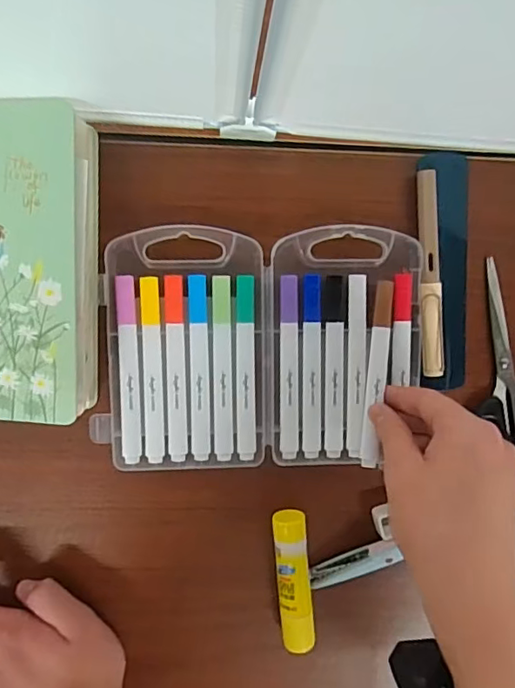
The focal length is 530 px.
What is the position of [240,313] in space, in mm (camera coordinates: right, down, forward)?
(-11, -20, 358)

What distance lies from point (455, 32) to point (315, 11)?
209 mm

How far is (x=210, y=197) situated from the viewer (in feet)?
1.169

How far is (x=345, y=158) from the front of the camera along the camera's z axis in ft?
1.190

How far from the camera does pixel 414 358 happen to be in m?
0.369

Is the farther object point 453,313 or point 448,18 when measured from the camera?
point 448,18

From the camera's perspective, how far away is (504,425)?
384mm

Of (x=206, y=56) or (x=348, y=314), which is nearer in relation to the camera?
(x=348, y=314)

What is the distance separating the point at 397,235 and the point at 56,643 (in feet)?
1.176

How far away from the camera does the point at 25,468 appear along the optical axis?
37.0 centimetres

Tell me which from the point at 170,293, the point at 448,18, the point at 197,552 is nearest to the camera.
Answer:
the point at 170,293

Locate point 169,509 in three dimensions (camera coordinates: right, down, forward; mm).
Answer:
(-65, 122, 390)

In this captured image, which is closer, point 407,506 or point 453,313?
point 407,506

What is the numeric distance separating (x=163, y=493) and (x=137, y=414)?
2.67 inches

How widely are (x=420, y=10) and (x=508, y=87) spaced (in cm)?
17.7

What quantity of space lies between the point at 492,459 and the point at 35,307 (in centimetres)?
27.2

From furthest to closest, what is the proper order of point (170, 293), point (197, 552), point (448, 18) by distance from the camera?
point (448, 18)
point (197, 552)
point (170, 293)

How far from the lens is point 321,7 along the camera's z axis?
78.9cm

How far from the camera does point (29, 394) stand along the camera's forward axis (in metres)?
0.324

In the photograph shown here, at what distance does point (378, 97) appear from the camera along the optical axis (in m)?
0.843

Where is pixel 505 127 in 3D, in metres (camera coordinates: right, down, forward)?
(0.362, -0.315, 0.773)

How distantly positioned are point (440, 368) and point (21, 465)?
300 mm

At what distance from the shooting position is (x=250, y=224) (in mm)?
357
